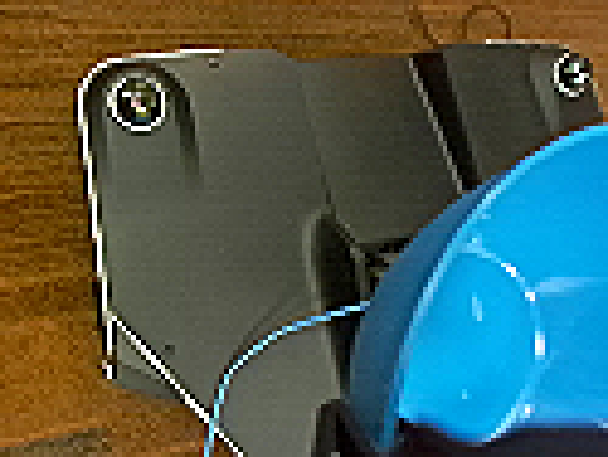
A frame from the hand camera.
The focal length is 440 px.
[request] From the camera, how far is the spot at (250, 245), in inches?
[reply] It's about 16.5 in away.
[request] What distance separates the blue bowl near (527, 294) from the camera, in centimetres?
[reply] I'd say 18.8 cm.
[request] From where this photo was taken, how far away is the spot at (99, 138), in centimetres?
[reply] I'd say 40.2 cm.
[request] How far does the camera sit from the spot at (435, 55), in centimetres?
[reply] Maybe 55.8 cm.
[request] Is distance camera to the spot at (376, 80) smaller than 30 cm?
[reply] No.
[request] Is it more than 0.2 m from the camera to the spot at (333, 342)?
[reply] Yes.
